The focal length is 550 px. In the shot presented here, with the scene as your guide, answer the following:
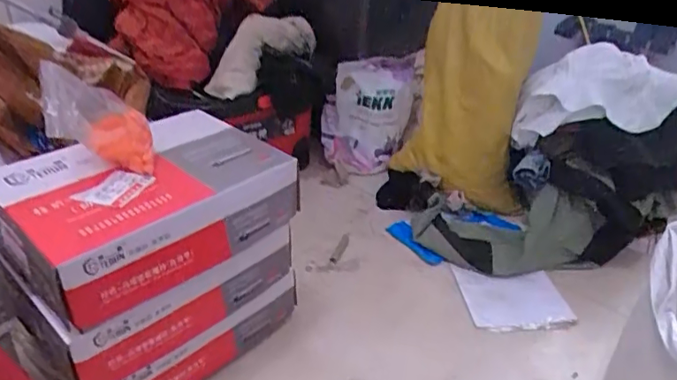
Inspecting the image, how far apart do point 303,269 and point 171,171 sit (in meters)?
0.437

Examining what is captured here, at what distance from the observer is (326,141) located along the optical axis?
48.37 inches

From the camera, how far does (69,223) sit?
0.665 m

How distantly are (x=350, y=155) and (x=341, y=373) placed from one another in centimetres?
48.1

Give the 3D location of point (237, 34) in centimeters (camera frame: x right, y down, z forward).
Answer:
(-19.2, -29.7, 103.8)

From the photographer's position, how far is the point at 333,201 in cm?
123.9

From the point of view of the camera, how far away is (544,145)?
110.6 centimetres

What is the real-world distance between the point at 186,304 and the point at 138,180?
19.0 centimetres

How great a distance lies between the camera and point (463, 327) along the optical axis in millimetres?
1042

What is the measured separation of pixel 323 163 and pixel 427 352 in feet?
1.587

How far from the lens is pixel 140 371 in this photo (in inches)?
31.63

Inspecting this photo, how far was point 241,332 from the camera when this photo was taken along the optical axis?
944 millimetres

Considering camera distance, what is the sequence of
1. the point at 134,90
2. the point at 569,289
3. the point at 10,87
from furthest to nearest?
1. the point at 569,289
2. the point at 134,90
3. the point at 10,87

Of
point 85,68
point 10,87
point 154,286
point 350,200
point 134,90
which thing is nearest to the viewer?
point 154,286

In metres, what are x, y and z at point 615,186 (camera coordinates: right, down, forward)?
(0.605, -0.009, 1.192)

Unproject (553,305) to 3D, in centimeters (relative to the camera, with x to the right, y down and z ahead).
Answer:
(42.0, 22.5, 106.5)

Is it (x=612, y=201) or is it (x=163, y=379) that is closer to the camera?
(x=163, y=379)

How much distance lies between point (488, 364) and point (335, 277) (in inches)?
13.31

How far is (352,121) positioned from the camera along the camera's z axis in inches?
44.70

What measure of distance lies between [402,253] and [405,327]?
16.0cm

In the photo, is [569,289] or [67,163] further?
[569,289]

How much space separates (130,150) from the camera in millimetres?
735

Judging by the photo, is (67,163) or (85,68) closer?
(67,163)
